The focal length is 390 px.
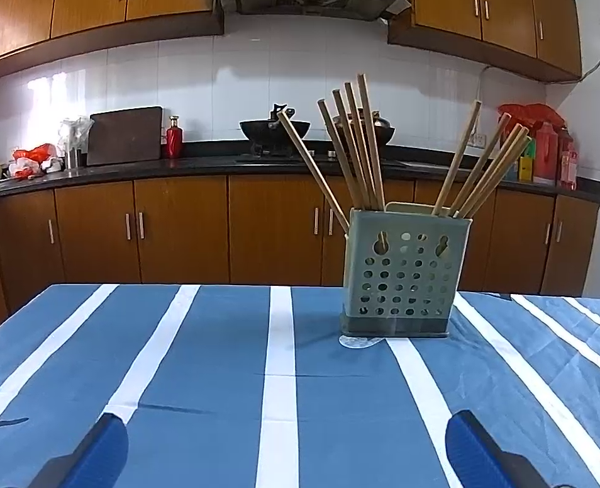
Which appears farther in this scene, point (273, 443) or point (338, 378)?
point (338, 378)

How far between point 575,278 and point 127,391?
221.8cm

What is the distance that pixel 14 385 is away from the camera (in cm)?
27.8

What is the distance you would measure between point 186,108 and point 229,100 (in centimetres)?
22.8

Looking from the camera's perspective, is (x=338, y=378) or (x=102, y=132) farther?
(x=102, y=132)

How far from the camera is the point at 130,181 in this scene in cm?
142.6

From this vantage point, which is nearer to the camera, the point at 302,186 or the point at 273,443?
the point at 273,443

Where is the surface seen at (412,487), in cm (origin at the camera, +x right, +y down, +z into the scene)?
(7.6, 15.5, 20.8)

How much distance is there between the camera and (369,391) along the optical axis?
317 millimetres

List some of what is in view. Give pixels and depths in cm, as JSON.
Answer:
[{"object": "dark counter", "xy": [164, 164], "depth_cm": 157.4}, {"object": "pale green perforated utensil holder", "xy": [404, 272], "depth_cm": 40.3}]

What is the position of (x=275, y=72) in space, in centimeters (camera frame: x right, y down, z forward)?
(-12.0, -92.0, 191.3)

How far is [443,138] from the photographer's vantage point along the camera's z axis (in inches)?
81.74

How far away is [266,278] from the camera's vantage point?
1.584 meters

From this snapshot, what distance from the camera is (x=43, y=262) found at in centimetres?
145.4

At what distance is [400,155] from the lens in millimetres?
2069

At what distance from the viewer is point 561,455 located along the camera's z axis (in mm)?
222

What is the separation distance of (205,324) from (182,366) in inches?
3.61

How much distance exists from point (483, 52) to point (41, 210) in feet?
7.607
